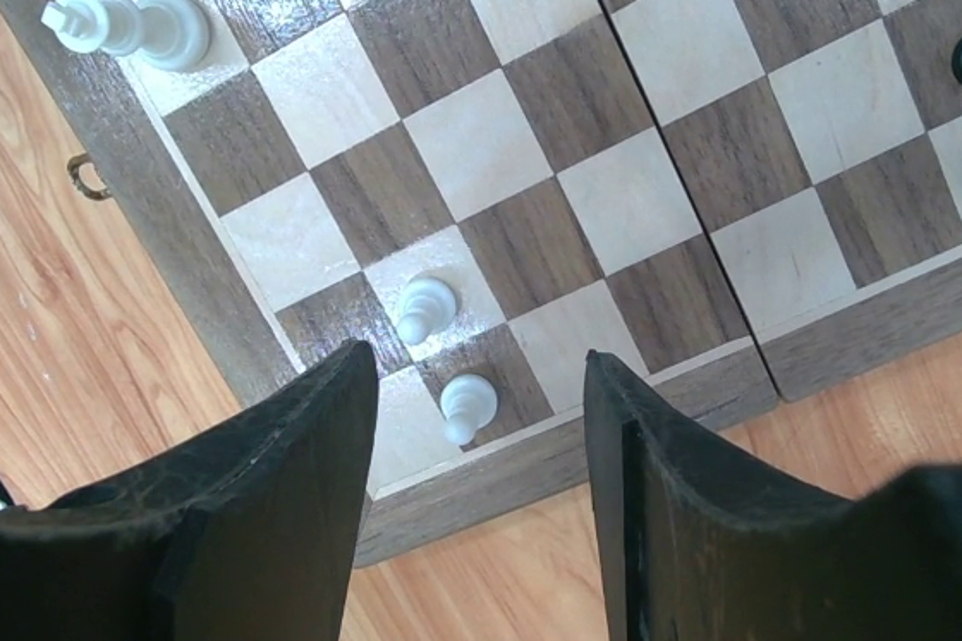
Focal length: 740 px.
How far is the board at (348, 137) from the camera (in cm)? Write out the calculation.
Real size ≈ 14.2 cm
Edges: (139, 234), (605, 18)
Size in pixels = √((605 - 139)² + (234 - 18)²) = 514 px
Depth = focal length · real size / size in pixels = 740 · 14.2 / 514 = 20.4 cm
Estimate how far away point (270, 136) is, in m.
0.199
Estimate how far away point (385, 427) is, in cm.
21.7
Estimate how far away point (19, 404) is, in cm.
25.6
